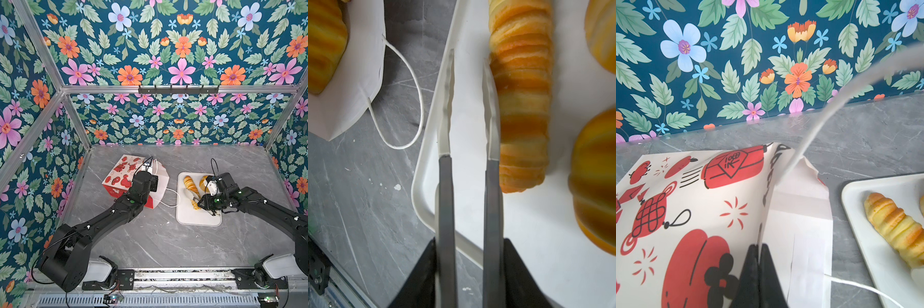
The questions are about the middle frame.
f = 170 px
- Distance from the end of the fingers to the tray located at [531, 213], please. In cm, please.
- My estimate: 9 cm.
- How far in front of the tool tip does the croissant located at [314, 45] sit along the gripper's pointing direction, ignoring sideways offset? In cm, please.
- Roughly 20 cm ahead of the tips.
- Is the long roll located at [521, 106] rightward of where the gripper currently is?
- Yes
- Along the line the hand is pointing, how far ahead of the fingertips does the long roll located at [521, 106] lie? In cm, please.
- Around 6 cm to go.
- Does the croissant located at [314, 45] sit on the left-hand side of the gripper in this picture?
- Yes
